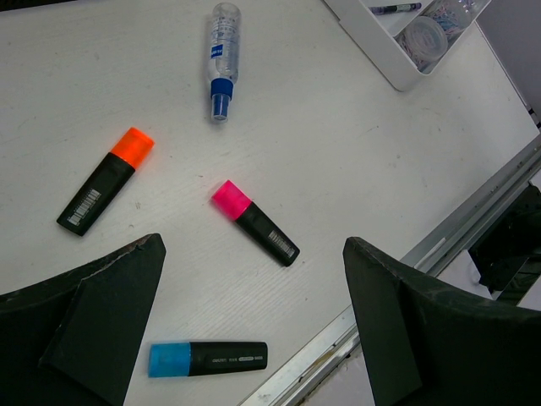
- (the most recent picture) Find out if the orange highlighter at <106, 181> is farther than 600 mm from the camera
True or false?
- False
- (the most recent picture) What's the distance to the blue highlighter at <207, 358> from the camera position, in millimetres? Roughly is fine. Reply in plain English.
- The blue highlighter at <207, 358> lies at roughly 283 mm from the camera.
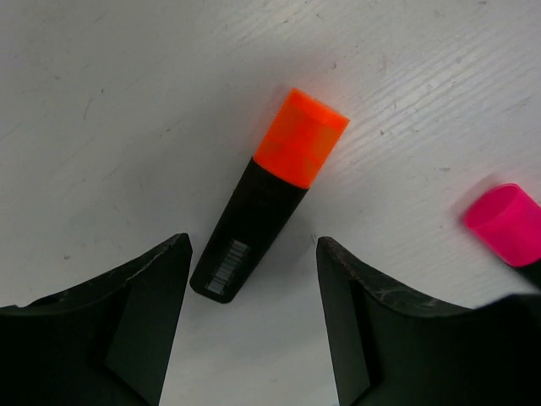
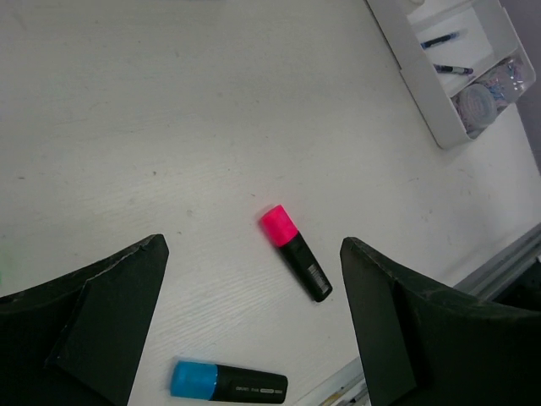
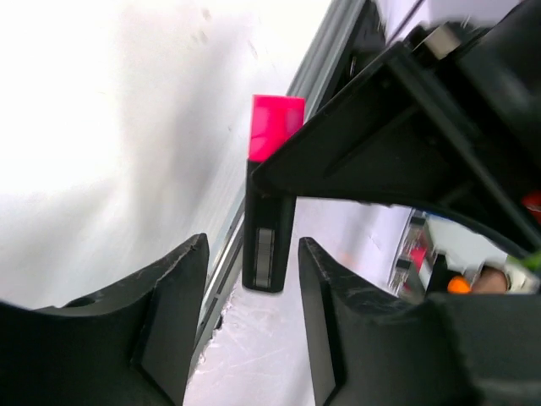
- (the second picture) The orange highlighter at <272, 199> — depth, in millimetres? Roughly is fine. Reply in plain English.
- The estimated depth of the orange highlighter at <272, 199> from the camera is 136 mm.
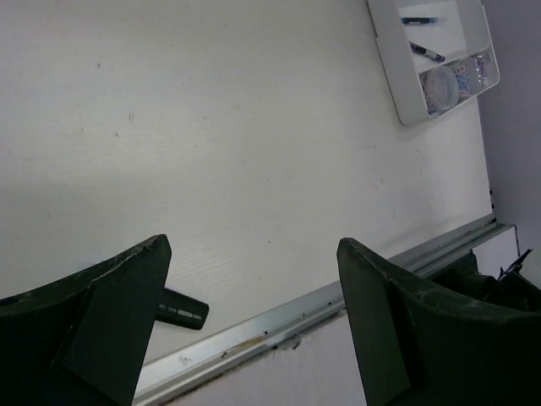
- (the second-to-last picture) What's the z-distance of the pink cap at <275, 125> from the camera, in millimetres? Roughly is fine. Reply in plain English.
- The z-distance from the camera to the pink cap at <275, 125> is 154 mm.
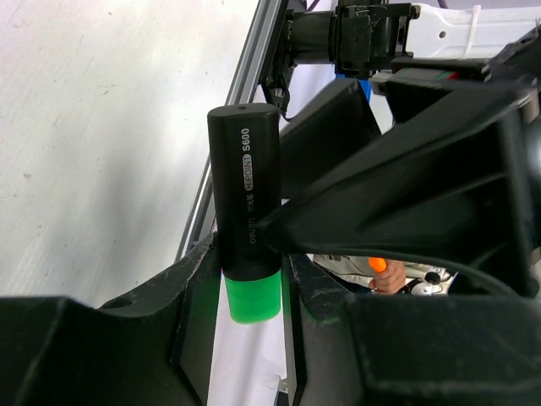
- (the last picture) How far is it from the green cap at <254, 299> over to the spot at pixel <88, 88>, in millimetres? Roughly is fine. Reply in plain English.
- The green cap at <254, 299> and the spot at pixel <88, 88> sit about 133 mm from each other.
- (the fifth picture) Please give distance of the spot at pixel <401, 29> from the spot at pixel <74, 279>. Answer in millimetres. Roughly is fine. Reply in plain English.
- As the crow flies, the spot at pixel <401, 29> to the spot at pixel <74, 279> is 477 mm.
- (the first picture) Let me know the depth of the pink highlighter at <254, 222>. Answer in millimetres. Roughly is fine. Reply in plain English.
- The distance from the camera to the pink highlighter at <254, 222> comes out to 325 mm.
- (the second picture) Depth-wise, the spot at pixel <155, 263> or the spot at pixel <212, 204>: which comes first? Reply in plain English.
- In the depth comparison of the spot at pixel <155, 263> and the spot at pixel <212, 204>, the closer one is the spot at pixel <155, 263>.
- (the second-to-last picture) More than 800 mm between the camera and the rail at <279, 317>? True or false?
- False
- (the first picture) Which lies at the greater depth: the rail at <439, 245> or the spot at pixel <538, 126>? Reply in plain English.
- Between the rail at <439, 245> and the spot at pixel <538, 126>, the greater distance from the camera belongs to the spot at pixel <538, 126>.
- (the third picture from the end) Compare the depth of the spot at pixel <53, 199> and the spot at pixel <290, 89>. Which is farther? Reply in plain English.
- Comparing the spot at pixel <53, 199> with the spot at pixel <290, 89>, the object at greater depth is the spot at pixel <290, 89>.
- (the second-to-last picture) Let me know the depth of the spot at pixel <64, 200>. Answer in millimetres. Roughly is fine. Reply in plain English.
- Looking through the camera, the spot at pixel <64, 200> is about 244 mm away.
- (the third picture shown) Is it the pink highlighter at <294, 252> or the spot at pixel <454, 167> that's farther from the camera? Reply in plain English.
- Comparing the pink highlighter at <294, 252> with the spot at pixel <454, 167>, the object at greater depth is the spot at pixel <454, 167>.
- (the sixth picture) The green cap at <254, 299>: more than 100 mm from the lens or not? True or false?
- True
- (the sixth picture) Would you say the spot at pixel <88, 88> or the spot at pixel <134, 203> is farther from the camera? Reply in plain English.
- Of the two, the spot at pixel <88, 88> and the spot at pixel <134, 203>, the farther is the spot at pixel <134, 203>.
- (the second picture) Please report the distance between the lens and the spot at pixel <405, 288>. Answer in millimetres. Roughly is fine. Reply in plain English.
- The camera is separated from the spot at pixel <405, 288> by 87 mm.
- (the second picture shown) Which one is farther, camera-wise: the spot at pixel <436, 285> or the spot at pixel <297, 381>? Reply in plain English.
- Of the spot at pixel <436, 285> and the spot at pixel <297, 381>, the camera is farther from the spot at pixel <297, 381>.
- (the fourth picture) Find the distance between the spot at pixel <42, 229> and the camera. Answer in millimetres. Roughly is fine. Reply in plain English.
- The spot at pixel <42, 229> has a depth from the camera of 173 mm.
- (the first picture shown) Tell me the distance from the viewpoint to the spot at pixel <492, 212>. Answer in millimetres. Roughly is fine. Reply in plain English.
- The depth of the spot at pixel <492, 212> is 483 mm.
